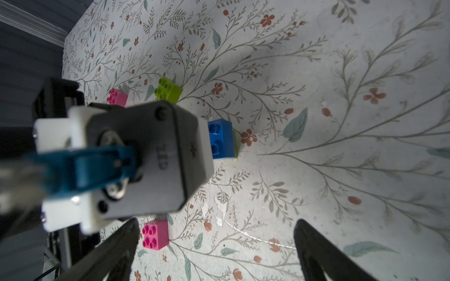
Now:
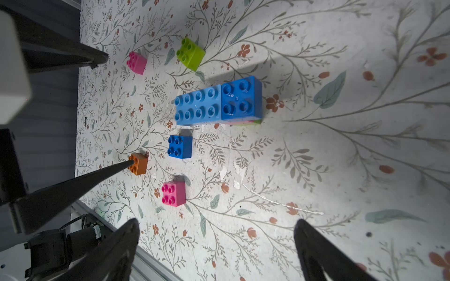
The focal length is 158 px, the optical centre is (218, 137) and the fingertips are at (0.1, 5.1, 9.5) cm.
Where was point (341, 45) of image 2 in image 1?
[300, 84]
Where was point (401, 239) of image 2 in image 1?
[379, 272]
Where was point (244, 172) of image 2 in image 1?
[226, 207]
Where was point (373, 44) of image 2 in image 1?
[326, 84]
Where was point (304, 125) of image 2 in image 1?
[277, 158]
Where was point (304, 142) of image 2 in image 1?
[278, 175]
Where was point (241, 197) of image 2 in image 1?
[224, 235]
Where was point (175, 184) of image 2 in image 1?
[156, 225]
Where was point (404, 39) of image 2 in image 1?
[351, 81]
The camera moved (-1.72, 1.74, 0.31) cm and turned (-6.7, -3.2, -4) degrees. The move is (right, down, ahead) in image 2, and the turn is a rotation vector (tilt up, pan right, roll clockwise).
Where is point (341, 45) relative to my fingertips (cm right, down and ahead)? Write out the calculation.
Same point in image 1: (300, 84)
Lens distortion: small
With the camera's turn undone = (300, 84) rotated by (6.7, 3.2, 4) degrees = (320, 67)
Parallax in y = 67 - 45 = 22 px
Pixels from centre = 67 - 137 = -70 px
Depth = (focal length * move down - pixels from centre * move ahead) / parallax = (158 * 1.74 - (-70) * 0.31) / 22 = (274.92 - (-21.7)) / 22 = 296.62 / 22 = 13.5 cm
Right of the camera ≈ 10.6 cm
Down from the camera ≈ -7.4 cm
From the fingertips = (right, down, depth) - fingertips = (10.6, -7.4, 13.5) - (0.1, 5.1, 9.5) = (10.5, -12.5, 4.0) cm
Between the fingers? no
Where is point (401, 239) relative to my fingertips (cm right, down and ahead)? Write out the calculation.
Same point in image 1: (379, 272)
Lens distortion: small
With the camera's turn undone = (379, 272) rotated by (6.7, 3.2, 4) degrees = (373, 259)
Parallax in x = 373 - 401 = -28 px
Pixels from centre = 373 - 218 = 155 px
Depth = (focal length * move right - pixels from centre * move ahead) / parallax = (158 * (-1.72) - 155 * 0.31) / (-28) = (-271.76 - 48.05) / (-28) = -319.81 / (-28) = 11.4 cm
Right of the camera ≈ 13.3 cm
Down from the camera ≈ 6.9 cm
From the fingertips = (right, down, depth) - fingertips = (13.3, 6.9, 11.4) - (0.1, 5.1, 9.5) = (13.2, 1.8, 1.9) cm
Between the fingers? no
